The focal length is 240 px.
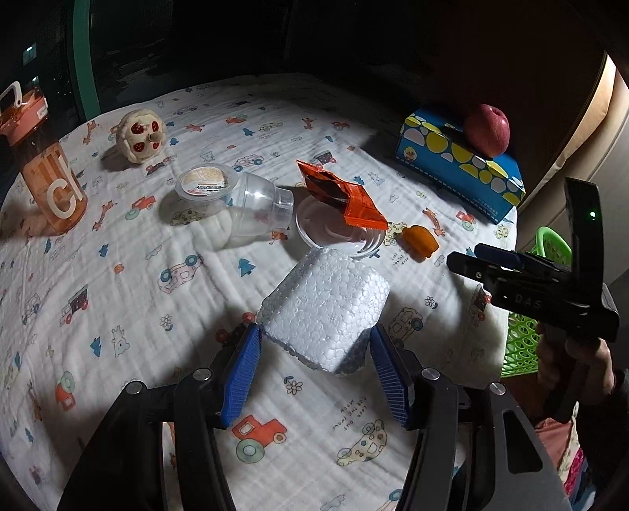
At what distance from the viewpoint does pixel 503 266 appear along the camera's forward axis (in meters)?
0.20

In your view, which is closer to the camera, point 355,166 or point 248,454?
point 248,454

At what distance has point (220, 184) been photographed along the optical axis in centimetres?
24.0

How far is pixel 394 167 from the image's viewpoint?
35.1cm

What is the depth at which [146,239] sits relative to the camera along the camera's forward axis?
0.22 metres

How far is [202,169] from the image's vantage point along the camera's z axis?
0.788ft

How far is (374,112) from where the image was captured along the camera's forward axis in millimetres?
483

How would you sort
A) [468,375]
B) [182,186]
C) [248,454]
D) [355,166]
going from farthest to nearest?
1. [355,166]
2. [182,186]
3. [468,375]
4. [248,454]

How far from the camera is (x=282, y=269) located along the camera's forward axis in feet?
0.73

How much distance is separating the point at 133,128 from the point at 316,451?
16.76 inches

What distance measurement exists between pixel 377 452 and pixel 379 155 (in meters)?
0.40

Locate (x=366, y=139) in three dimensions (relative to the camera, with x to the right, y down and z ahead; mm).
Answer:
(96, -233, 388)

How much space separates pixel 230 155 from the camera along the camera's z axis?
308 mm

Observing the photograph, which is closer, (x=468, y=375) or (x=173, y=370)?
(x=173, y=370)

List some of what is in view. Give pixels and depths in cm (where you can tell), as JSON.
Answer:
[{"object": "foam block", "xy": [326, 311], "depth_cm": 10.7}, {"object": "printed cloth", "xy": [118, 299], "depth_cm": 17.7}, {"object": "clear cup", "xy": [252, 201]}]

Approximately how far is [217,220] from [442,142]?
0.33 meters

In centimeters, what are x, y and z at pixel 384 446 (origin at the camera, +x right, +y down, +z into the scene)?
(5.6, 14.2, 14.8)

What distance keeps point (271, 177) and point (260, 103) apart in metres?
0.28
